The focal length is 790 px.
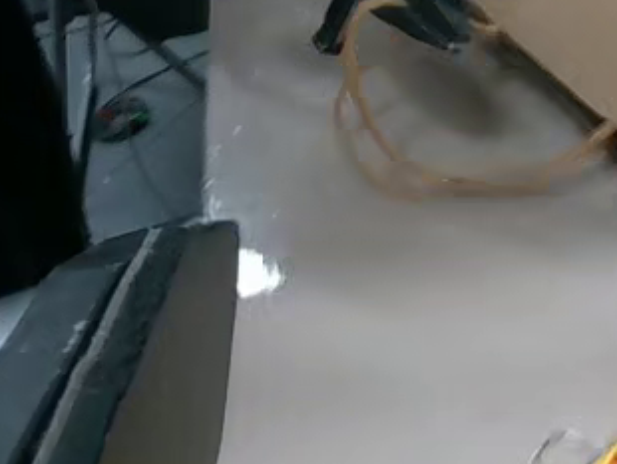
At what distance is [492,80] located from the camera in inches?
13.40

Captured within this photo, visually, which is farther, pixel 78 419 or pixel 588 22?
pixel 588 22

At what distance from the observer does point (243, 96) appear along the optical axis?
0.373 meters

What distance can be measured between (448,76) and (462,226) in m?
0.090

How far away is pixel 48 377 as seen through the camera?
6.6cm

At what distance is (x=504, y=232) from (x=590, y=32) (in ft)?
0.308

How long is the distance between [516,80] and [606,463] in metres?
0.202

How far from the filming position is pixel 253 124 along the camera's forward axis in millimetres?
357

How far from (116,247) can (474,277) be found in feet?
0.675

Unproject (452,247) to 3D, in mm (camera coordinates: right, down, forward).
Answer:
(53, 6, 283)

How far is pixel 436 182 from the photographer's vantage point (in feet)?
1.006

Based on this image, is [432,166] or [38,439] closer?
[38,439]

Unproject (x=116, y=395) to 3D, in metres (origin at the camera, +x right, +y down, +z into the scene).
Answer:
(-0.015, 0.013, 0.065)

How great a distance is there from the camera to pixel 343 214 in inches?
12.07

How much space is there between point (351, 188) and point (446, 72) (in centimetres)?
7.9

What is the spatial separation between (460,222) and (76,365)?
0.236 metres

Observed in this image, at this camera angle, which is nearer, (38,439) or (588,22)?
(38,439)

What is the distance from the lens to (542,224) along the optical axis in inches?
11.11

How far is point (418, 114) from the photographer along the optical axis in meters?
0.336

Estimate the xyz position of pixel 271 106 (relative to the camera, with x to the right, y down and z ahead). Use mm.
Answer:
(-16, -58, 363)

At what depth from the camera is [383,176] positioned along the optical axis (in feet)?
1.037
